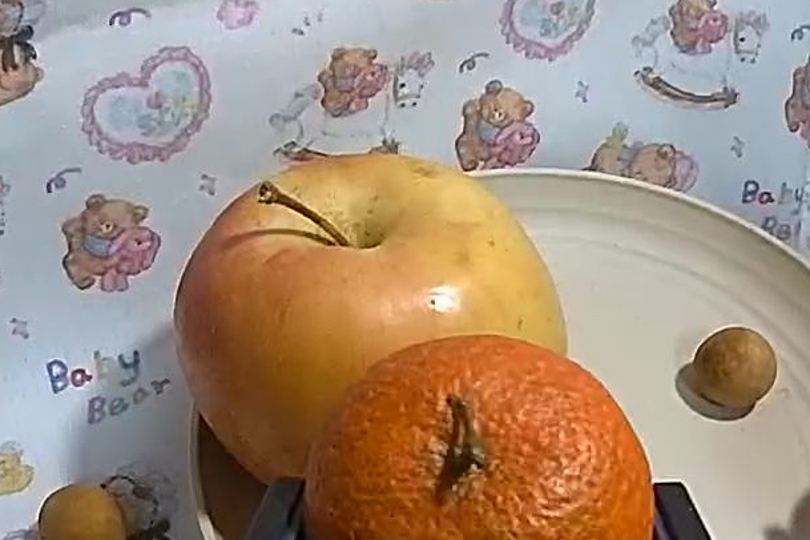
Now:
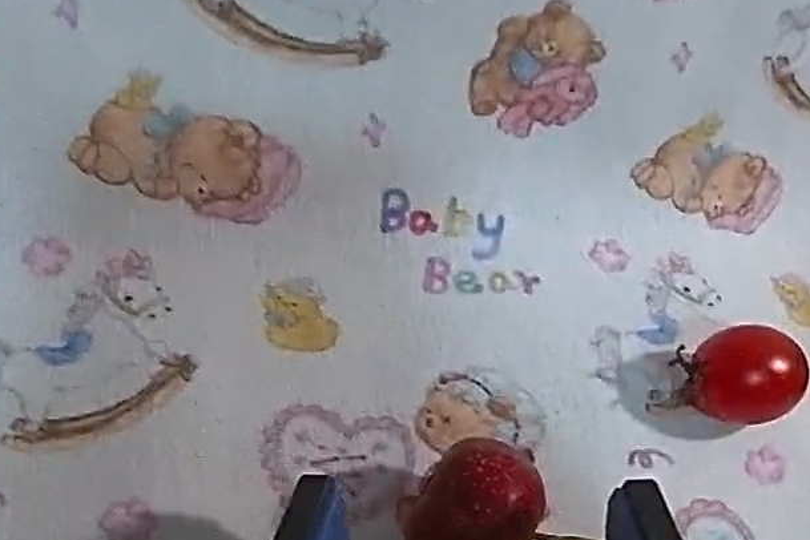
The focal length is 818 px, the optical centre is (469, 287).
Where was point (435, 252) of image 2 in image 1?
out of view
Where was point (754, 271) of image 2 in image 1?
out of view
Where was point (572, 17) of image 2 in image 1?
out of view
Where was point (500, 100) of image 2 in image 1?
out of view
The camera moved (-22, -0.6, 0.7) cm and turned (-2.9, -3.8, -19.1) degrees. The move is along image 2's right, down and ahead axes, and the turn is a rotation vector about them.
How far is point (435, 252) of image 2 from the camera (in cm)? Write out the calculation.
In image 1: out of view, so can't triangulate
Estimated depth ≈ 18.7 cm
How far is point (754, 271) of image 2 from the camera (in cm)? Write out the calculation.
In image 1: out of view, so can't triangulate
Estimated depth ≈ 21.3 cm
